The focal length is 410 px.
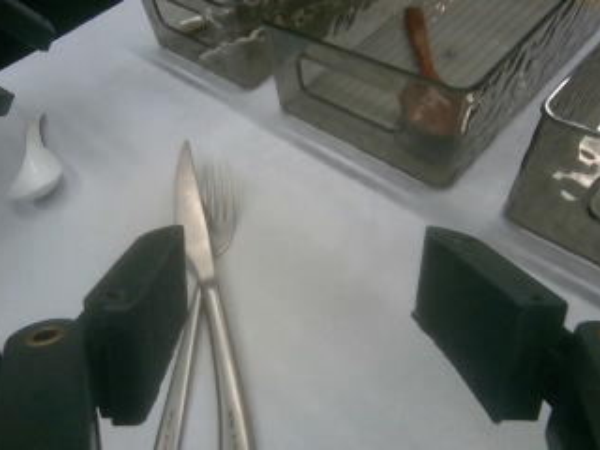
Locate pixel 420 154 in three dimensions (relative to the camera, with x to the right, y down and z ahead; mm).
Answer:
(73, -43, 253)

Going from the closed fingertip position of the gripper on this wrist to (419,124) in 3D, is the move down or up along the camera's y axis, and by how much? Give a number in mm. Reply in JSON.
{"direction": "up", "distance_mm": 63}

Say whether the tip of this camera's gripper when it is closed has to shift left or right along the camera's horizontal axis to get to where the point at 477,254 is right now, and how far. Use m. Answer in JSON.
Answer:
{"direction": "right", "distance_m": 0.037}

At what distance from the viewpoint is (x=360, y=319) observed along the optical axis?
0.730 ft

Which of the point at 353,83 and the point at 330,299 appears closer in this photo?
the point at 330,299

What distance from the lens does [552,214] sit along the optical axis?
0.221 meters

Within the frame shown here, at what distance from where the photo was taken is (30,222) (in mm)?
295

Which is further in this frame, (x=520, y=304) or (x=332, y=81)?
(x=332, y=81)

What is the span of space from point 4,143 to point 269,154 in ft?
0.846

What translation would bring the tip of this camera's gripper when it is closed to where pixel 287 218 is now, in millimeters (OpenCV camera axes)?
(-8, -11, 155)

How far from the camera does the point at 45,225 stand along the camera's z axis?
291mm

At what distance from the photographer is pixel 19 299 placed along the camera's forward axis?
0.255 meters

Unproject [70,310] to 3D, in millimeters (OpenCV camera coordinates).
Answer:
(-145, 54, 246)

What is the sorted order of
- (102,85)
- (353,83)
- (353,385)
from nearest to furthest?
(353,385) → (353,83) → (102,85)

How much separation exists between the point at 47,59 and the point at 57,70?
0.112 ft

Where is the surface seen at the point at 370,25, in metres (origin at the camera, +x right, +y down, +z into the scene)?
(0.062, -0.178, 0.369)

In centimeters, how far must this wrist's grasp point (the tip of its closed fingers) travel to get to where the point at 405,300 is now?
13.1

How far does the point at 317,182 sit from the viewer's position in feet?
0.928

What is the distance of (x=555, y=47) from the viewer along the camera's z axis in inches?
10.90

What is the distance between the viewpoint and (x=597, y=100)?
0.285m

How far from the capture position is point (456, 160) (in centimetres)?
24.7

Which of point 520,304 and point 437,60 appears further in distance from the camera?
point 437,60

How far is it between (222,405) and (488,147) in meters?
0.231

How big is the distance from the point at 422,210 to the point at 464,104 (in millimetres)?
71

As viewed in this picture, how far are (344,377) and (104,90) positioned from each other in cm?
34.8

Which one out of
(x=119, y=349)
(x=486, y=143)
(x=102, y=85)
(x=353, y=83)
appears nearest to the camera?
(x=119, y=349)

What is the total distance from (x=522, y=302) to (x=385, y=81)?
0.608ft
